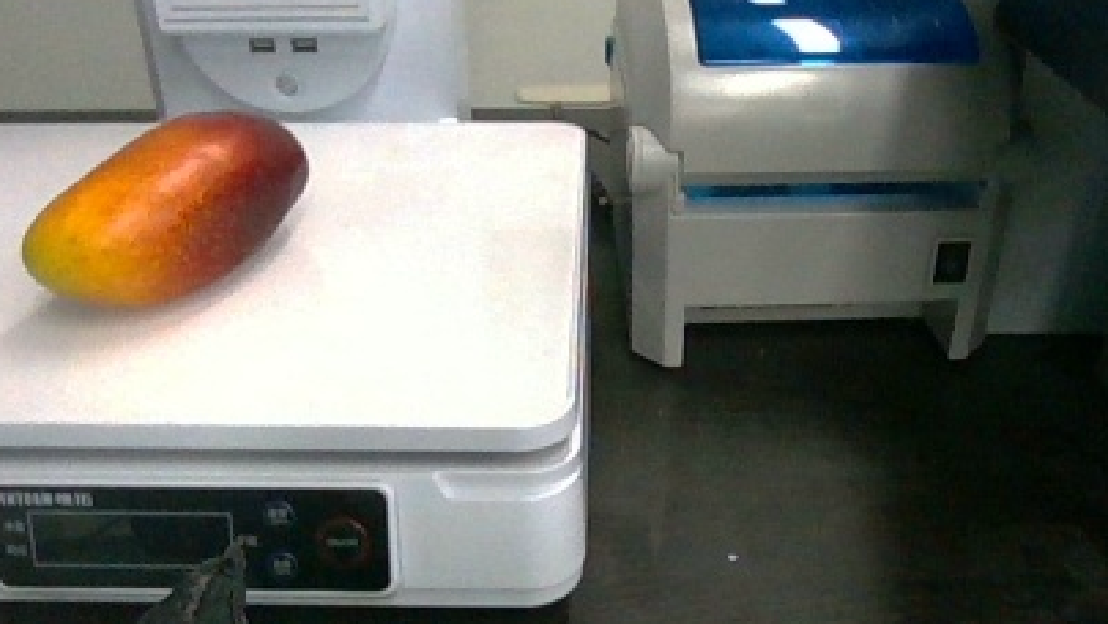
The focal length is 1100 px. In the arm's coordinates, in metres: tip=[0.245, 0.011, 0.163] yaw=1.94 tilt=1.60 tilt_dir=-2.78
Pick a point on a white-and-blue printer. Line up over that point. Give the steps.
White-and-blue printer: pixel (822, 138)
Where the gripper would land: below the image
Offset right in the image ≈ 0.095 m
Offset up in the image ≈ 0.390 m
Image right, in the arm's axes = (cos(yaw), sin(yaw)) = (cos(1.94), sin(1.94)) = (-0.361, 0.933)
Image up, in the arm's axes = (-sin(yaw), cos(yaw)) = (-0.933, -0.361)
Move = offset right * image right + offset up * image up = 0.095 * (-0.361, 0.933) + 0.390 * (-0.933, -0.361) = (-0.398, -0.052) m
Target = tip + move = (0.245, 0.011) + (-0.398, -0.052) = (-0.153, -0.041) m
Distance to move = sqrt((-0.398)^2 + (-0.052)^2) = 0.401 m
Already lined up (within 0.02 m)? 0.401 >= 0.02, so no
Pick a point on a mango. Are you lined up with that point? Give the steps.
Mango: pixel (170, 206)
Where the gripper would land: below the image
Offset right in the image ≈ -0.156 m
Offset up in the image ≈ 0.288 m
Image right, in the arm's axes = (cos(yaw), sin(yaw)) = (cos(1.94), sin(1.94)) = (-0.361, 0.933)
Image up, in the arm's axes = (-sin(yaw), cos(yaw)) = (-0.933, -0.361)
Move = offset right * image right + offset up * image up = -0.156 * (-0.361, 0.933) + 0.288 * (-0.933, -0.361) = (-0.212, -0.250) m
Target = tip + move = (0.245, 0.011) + (-0.212, -0.250) = (0.033, -0.239) m
Distance to move = sqrt((-0.212)^2 + (-0.250)^2) = 0.328 m
Lined up (within 0.02 m)? 0.328 >= 0.02, so no
